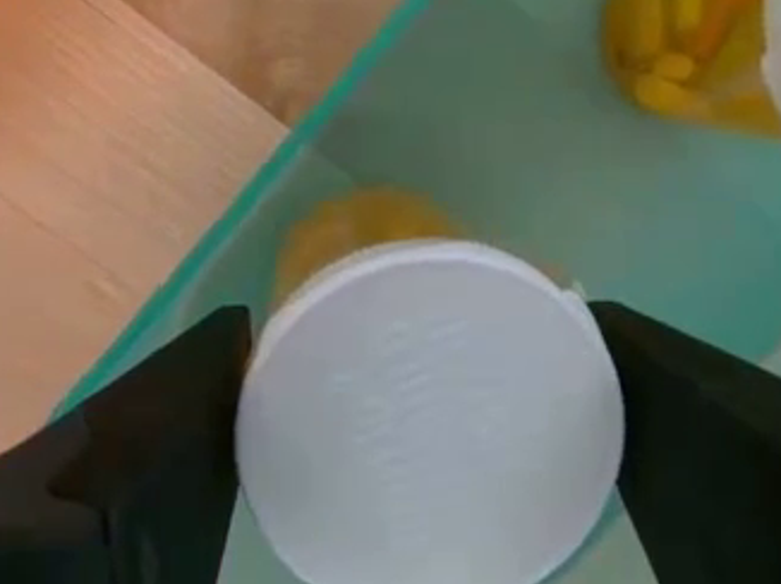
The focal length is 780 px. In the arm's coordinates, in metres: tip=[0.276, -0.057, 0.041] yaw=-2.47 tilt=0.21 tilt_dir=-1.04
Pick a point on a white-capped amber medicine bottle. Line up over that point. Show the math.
White-capped amber medicine bottle: pixel (430, 424)
Spot straight below the gripper: (427, 342)
Offset right in the image ≈ -0.003 m
Offset up in the image ≈ 0.001 m
Image right, in the arm's axes = (cos(yaw), sin(yaw)) = (cos(-2.47), sin(-2.47)) = (-0.783, -0.622)
Image up, in the arm's axes = (-sin(yaw), cos(yaw)) = (0.622, -0.783)
Move = offset right × image right + offset up × image up = -0.003 × (-0.783, -0.622) + 0.001 × (0.622, -0.783) = (0.003, 0.001) m
Goal = tip + move = (0.276, -0.057) + (0.003, 0.001) = (0.279, -0.056) m
Length of the move = √(0.003² + 0.001²) = 0.003 m
Lined up already (within 0.02 m)? 0.003 < 0.02, so yes
